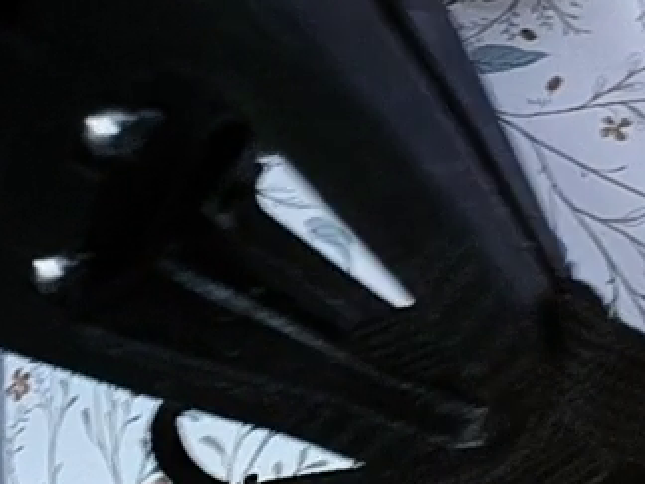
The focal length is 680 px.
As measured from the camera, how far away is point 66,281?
0.237 feet

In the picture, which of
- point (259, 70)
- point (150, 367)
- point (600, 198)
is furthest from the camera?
point (600, 198)

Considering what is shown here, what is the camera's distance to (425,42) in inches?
2.65

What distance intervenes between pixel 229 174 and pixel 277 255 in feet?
0.04

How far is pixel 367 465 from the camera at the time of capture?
7.7cm

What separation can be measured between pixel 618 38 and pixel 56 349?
24.6 centimetres

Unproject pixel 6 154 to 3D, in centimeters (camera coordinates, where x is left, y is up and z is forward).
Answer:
(3.2, 0.8, 6.3)

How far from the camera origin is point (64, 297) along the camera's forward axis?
0.07 m

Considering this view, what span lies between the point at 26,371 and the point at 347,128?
259mm

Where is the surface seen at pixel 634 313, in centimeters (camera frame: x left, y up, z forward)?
(-9.5, -2.3, 19.3)

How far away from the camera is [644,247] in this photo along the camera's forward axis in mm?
202

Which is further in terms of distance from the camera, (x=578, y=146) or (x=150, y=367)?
(x=578, y=146)

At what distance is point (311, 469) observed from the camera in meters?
0.21

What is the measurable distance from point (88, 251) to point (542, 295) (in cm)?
4.7

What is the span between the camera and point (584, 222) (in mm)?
216

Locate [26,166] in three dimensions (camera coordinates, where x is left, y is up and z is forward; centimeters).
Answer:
(2.9, 0.7, 6.3)

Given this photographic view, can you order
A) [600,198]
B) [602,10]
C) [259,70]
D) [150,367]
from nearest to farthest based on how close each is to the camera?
[259,70], [150,367], [600,198], [602,10]

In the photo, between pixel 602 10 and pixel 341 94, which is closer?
pixel 341 94

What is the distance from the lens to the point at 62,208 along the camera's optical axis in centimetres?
6.5

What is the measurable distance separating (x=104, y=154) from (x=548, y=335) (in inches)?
1.81

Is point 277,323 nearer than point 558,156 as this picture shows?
Yes

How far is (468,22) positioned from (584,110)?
0.242 ft

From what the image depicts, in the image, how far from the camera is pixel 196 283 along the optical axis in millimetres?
83
